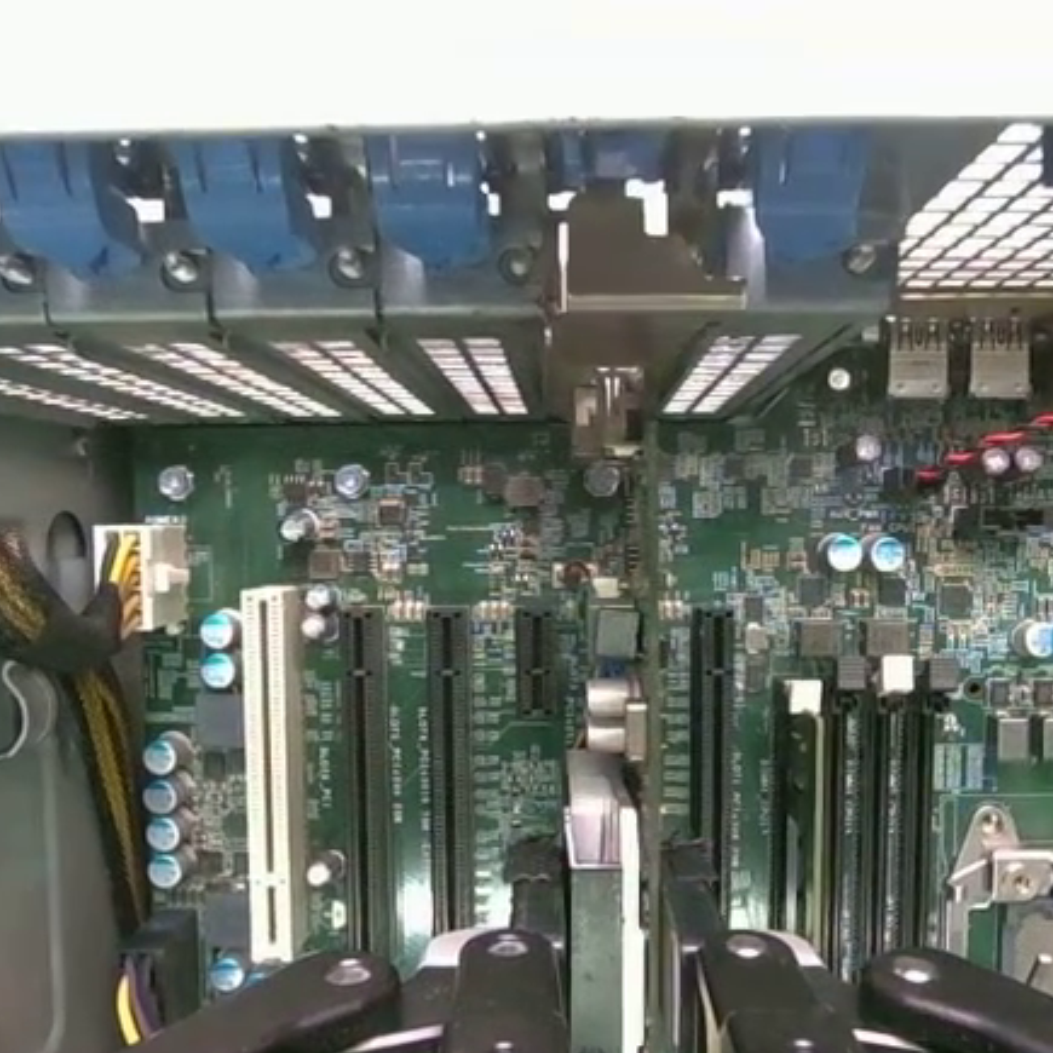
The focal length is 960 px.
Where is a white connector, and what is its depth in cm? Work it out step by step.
Position in the image: (272, 606)
Edges: (248, 775), (306, 774)
Size in pixels = √((306 − 248)² + (775 − 774)²) = 58 px
Real size ≈ 1.3 cm
Distance from the camera = focal length × real size ÷ size in pixels = 960 × 1.3 ÷ 58 = 21.5 cm
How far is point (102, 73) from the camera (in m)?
0.073
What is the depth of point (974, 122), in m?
0.073
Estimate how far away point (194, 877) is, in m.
0.229
